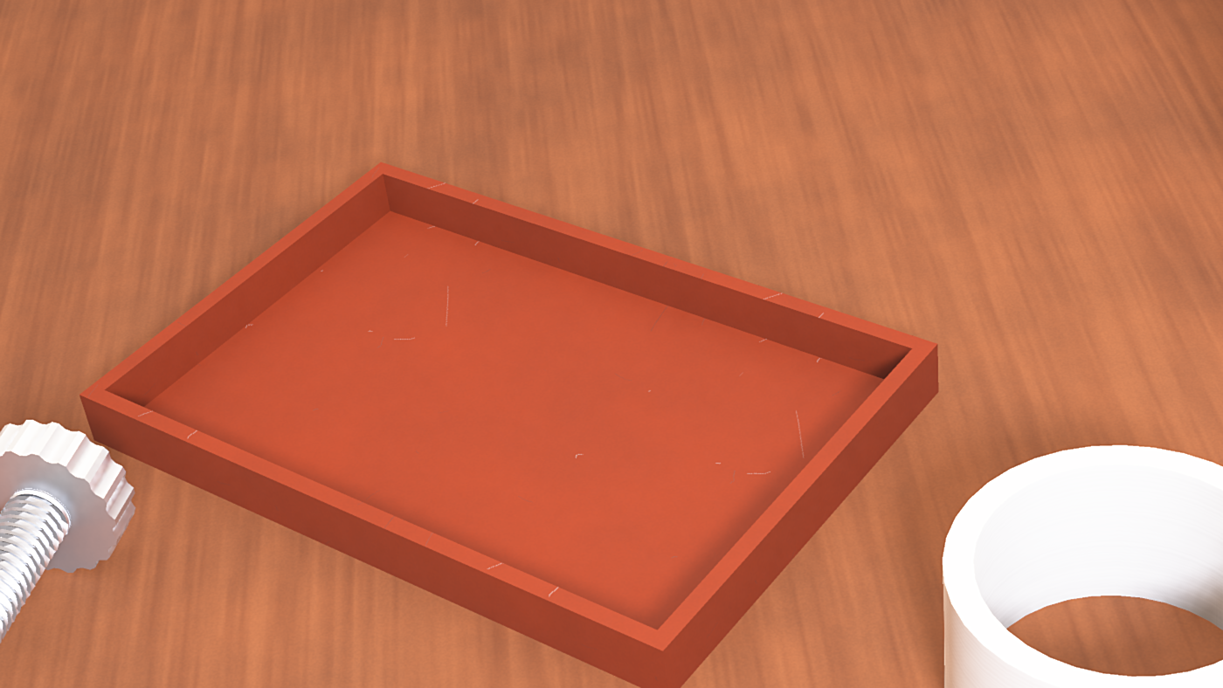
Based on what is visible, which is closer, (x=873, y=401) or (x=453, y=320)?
(x=873, y=401)

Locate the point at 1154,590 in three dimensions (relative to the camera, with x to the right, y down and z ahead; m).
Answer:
(0.149, 0.068, 0.599)

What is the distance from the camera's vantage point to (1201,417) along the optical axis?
2.162ft

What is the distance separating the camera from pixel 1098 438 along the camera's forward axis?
2.153ft

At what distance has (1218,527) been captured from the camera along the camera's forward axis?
1.877ft

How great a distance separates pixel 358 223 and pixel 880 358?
0.203 metres

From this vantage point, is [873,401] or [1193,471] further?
[873,401]

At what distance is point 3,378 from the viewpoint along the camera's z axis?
0.738m

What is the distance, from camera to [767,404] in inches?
26.78

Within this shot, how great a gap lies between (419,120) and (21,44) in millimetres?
197

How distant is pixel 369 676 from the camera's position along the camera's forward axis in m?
0.610

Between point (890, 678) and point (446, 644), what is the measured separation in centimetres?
12.5

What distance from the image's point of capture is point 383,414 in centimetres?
69.6

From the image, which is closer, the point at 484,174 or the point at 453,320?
the point at 453,320

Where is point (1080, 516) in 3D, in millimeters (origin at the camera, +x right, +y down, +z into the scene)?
(125, 46, 587)

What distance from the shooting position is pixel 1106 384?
2.217ft

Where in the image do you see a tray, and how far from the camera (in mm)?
(522, 416), 688 mm

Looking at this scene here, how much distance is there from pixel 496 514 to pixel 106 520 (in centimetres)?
11.4
